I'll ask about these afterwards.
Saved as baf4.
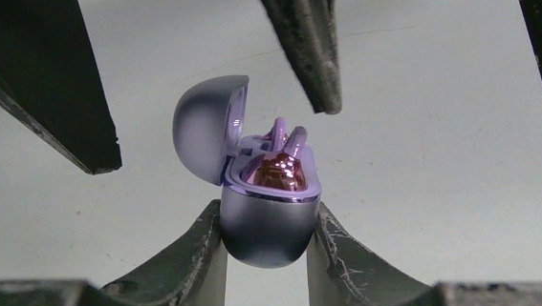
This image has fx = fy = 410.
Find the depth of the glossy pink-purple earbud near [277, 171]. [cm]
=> 10.8 centimetres
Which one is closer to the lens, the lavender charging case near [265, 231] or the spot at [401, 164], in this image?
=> The lavender charging case near [265, 231]
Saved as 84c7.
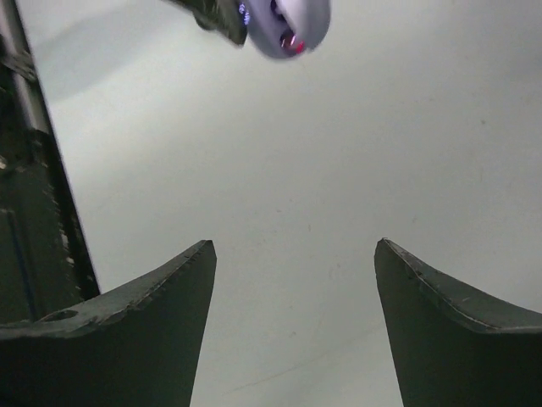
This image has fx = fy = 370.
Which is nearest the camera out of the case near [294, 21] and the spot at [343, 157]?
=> The case near [294, 21]
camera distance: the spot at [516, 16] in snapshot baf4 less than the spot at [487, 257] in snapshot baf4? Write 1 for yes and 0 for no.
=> 0
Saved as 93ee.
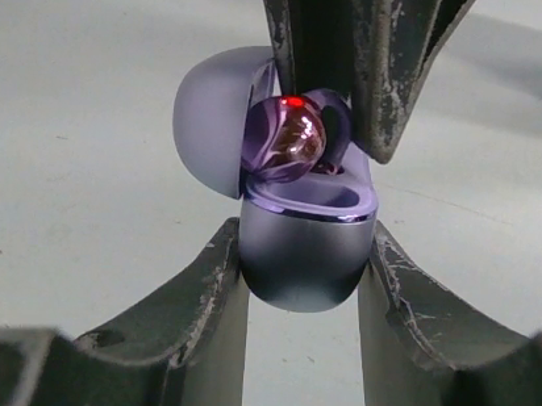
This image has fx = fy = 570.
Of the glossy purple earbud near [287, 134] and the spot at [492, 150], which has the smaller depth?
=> The glossy purple earbud near [287, 134]
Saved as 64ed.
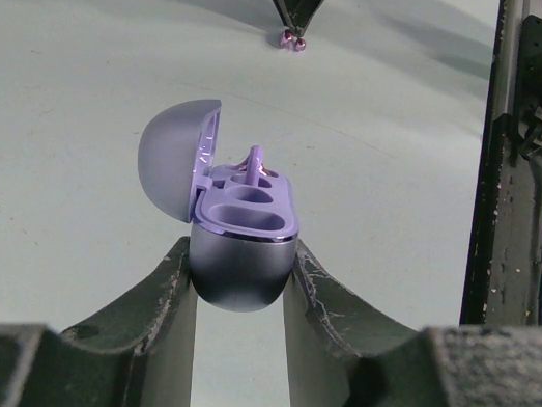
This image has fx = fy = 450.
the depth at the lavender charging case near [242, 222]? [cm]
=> 11.1 centimetres
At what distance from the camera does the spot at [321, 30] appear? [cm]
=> 50.7 centimetres
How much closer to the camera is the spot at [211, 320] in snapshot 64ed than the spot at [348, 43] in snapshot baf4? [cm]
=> 33.0 centimetres
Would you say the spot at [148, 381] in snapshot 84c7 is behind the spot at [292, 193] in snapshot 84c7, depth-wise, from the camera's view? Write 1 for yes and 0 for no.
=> 0
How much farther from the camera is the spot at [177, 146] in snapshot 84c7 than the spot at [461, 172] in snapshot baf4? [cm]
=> 7.6 centimetres
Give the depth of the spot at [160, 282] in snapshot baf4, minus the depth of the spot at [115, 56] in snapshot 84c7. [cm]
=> -39.2 centimetres
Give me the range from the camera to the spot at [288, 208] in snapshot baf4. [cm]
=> 10.5 centimetres
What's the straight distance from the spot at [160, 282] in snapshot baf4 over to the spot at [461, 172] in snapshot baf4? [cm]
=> 33.4 centimetres
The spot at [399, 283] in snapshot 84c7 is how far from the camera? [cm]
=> 11.1 centimetres
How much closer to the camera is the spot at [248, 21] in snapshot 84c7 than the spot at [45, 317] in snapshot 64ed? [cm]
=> 15.0 centimetres
